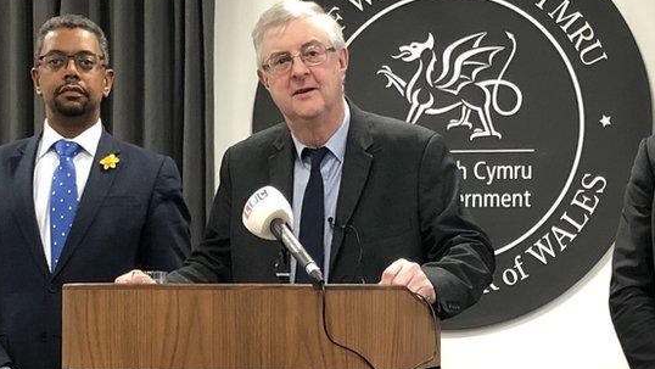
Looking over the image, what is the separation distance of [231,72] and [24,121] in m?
0.70

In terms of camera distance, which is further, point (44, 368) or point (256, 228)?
point (44, 368)

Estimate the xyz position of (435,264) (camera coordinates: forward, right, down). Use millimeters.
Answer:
(2212, 194, 145)

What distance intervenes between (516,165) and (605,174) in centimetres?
28

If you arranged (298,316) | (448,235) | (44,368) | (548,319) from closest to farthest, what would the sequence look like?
(298,316)
(448,235)
(44,368)
(548,319)

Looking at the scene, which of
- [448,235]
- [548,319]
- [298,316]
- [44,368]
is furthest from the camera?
[548,319]

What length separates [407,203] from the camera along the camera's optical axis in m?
2.45

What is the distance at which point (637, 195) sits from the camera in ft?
8.75

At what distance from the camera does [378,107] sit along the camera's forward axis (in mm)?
4037

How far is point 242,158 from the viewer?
8.54ft

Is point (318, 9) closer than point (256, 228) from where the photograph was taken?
No

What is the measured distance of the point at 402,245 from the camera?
2.42 metres

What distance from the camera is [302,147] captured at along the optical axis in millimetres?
2521

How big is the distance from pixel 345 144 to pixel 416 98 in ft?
5.08

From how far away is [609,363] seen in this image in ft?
12.6

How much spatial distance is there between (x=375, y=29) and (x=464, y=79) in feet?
1.11

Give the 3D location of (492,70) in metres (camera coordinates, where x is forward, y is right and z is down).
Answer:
(3.98, 0.53, -0.37)

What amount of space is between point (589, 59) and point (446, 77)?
0.46 m

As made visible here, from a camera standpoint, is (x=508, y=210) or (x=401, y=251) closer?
(x=401, y=251)

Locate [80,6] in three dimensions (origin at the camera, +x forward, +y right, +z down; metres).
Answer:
(4.17, -0.81, -0.59)

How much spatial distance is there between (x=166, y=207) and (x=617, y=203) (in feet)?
4.89

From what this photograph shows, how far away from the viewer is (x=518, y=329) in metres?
3.90

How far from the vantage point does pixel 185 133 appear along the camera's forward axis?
400 cm
